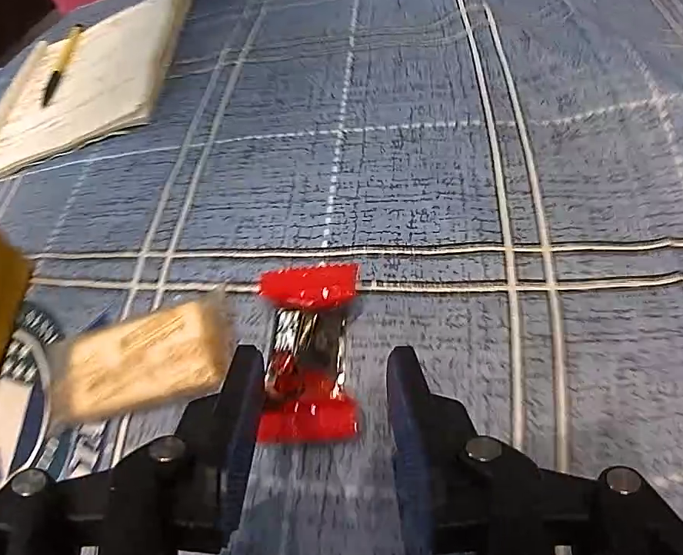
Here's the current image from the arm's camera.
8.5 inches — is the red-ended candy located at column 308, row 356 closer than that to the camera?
Yes
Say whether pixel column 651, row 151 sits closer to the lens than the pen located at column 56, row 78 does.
Yes
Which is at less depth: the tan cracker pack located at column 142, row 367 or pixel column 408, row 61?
The tan cracker pack located at column 142, row 367
